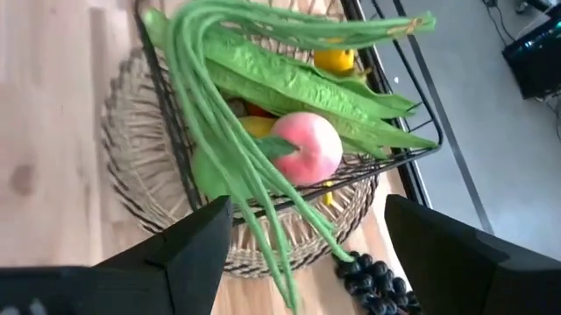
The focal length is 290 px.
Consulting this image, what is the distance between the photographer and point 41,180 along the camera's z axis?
0.919ft

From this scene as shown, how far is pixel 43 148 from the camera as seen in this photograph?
28.9cm

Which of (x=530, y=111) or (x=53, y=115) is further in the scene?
(x=530, y=111)

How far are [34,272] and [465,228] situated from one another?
8.8 cm

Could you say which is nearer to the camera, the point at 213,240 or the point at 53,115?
the point at 213,240

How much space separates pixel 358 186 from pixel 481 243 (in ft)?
1.116

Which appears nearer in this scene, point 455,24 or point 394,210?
point 394,210

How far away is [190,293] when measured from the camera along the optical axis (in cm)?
7.0

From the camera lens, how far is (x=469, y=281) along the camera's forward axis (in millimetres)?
64

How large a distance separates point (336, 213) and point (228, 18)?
0.265 metres

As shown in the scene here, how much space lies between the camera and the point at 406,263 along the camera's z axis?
0.091 meters

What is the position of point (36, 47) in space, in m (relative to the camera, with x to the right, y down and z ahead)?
(-0.281, -0.123, 0.316)

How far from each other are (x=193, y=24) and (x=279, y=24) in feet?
0.284

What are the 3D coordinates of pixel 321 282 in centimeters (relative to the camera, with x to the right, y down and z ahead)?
(4.3, 15.4, 34.7)

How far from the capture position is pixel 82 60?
329mm

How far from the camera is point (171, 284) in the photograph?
2.38 inches

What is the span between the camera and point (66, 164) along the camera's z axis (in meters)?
0.292

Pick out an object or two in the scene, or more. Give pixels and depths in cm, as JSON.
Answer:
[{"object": "dark grapes", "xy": [378, 283], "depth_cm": 34.3}]
